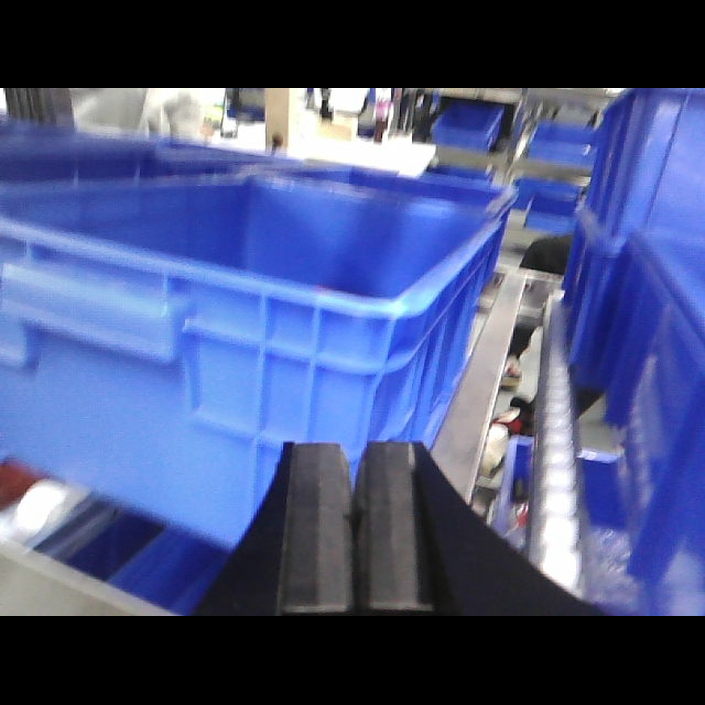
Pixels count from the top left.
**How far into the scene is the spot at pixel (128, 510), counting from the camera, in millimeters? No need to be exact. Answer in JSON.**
{"answer_mm": 373}

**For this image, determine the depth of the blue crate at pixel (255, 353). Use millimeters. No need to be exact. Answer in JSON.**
{"answer_mm": 254}

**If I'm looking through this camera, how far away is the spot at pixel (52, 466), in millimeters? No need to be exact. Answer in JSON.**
{"answer_mm": 340}

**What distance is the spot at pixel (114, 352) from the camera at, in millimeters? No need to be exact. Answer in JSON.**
{"answer_mm": 282}

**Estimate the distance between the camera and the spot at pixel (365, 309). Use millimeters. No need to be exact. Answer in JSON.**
{"answer_mm": 227}

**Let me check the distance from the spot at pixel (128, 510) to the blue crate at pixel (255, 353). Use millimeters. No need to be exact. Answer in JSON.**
{"answer_mm": 192}

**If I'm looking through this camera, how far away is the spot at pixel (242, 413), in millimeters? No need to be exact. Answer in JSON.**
{"answer_mm": 270}

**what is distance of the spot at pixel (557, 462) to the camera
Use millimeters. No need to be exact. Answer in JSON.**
{"answer_mm": 500}

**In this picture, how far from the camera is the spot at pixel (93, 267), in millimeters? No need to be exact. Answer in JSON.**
{"answer_mm": 269}

